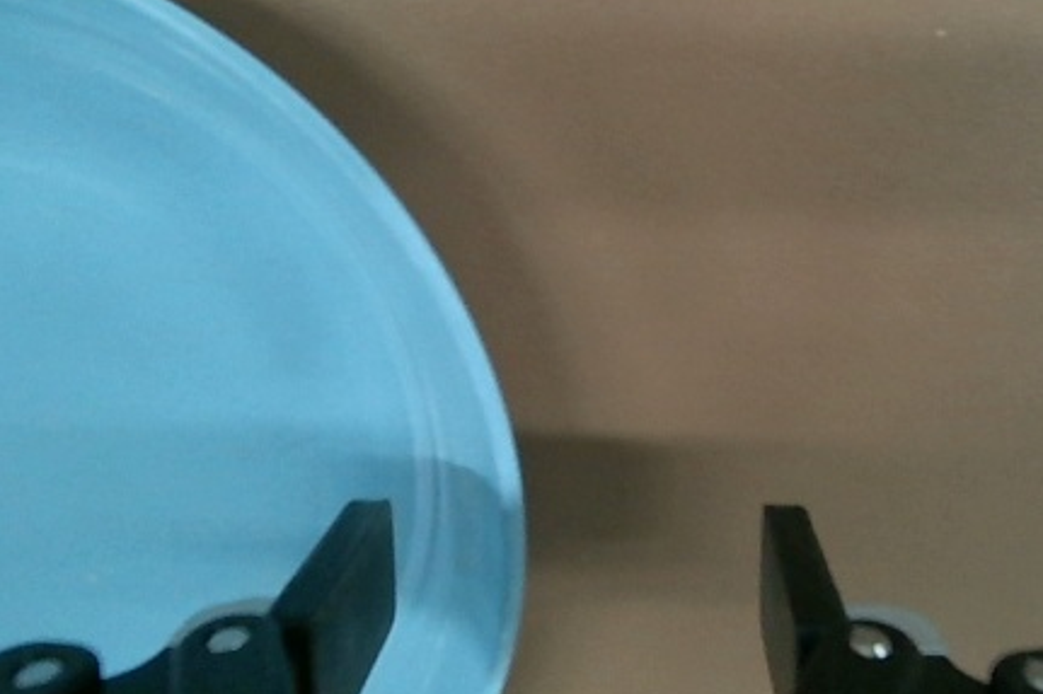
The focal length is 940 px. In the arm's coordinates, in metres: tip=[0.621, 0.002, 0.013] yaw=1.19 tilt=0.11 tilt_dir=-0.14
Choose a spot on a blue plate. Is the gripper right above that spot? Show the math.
Blue plate: at (163, 327)
Going straight down, the gripper lands at: (585, 502)
Gap right in the picture ≈ -0.072 m
Gap up in the picture ≈ 0.039 m
Picture right, in the arm's axes = (cos(yaw), sin(yaw)) = (cos(1.19), sin(1.19)) = (0.372, 0.928)
Picture up, in the arm's axes = (-sin(yaw), cos(yaw)) = (-0.928, 0.372)
Move = gap right × picture right + gap up × picture up = -0.072 × (0.372, 0.928) + 0.039 × (-0.928, 0.372) = (-0.063, -0.052) m
New position = tip + move = (0.621, 0.002) + (-0.063, -0.052) = (0.558, -0.050) m
Distance to move = √((-0.063)² + (-0.052)²) = 0.082 m
Lined up (within 0.02 m)? 0.082 ≥ 0.02, so no
